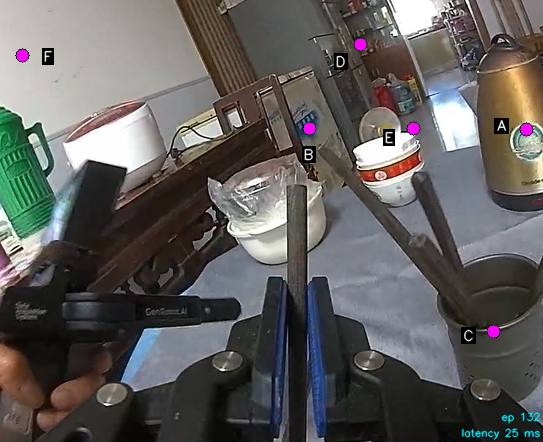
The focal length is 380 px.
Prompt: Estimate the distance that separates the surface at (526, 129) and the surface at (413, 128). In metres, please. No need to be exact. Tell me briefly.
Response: About 3.2 meters apart.

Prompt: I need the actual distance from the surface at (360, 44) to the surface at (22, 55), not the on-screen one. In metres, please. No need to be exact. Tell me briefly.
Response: It comes to 3.9 meters.

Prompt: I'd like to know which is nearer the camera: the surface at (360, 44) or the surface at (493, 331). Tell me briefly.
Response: The surface at (493, 331) is closer.

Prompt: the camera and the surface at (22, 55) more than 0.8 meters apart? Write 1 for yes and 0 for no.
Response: 1

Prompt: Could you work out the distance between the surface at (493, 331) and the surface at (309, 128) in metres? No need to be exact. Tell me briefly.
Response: Close to 2.2 meters.

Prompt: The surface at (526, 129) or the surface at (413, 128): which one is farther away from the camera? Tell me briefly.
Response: The surface at (413, 128) sits farther back.

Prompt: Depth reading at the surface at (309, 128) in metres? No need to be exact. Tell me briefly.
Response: That's 2.3 meters.

